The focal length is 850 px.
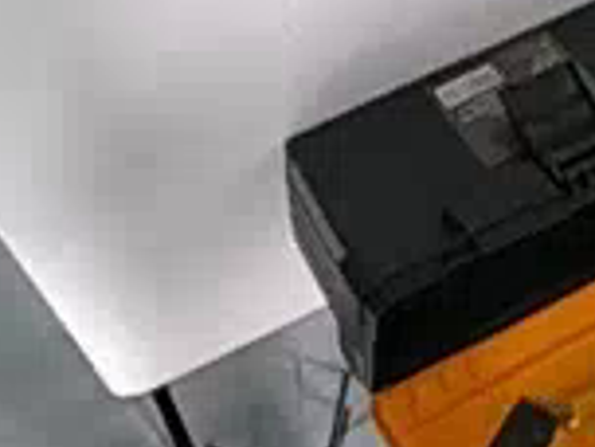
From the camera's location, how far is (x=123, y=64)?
1.508ft

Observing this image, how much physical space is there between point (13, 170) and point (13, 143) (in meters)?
0.023

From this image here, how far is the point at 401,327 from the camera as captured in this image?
2.181 ft

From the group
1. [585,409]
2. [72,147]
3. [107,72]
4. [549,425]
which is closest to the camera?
[107,72]

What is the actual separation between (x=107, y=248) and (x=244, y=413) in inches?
118.43

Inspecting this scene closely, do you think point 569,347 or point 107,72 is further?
point 569,347

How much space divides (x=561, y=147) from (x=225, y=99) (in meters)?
0.222

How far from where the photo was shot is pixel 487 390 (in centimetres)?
70.9

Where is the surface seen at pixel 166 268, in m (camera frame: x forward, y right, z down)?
(0.662, -0.101, 0.034)

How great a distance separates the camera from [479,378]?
70.9cm

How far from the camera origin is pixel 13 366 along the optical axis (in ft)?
7.422

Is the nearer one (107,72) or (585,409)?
(107,72)

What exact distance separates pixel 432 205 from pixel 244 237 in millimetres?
183

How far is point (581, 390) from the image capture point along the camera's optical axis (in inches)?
27.88

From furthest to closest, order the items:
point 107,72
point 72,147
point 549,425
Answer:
point 549,425
point 72,147
point 107,72

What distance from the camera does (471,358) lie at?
71.4 cm

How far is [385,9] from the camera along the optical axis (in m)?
0.529

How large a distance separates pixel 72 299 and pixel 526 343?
373mm

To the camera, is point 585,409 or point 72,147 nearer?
point 72,147

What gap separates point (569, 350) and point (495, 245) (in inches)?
9.41

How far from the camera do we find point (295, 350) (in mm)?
3238

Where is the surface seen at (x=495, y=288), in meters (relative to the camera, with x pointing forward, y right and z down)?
(0.695, 0.161, 0.052)

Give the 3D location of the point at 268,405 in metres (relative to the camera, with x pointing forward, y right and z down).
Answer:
(3.558, -0.121, 0.749)
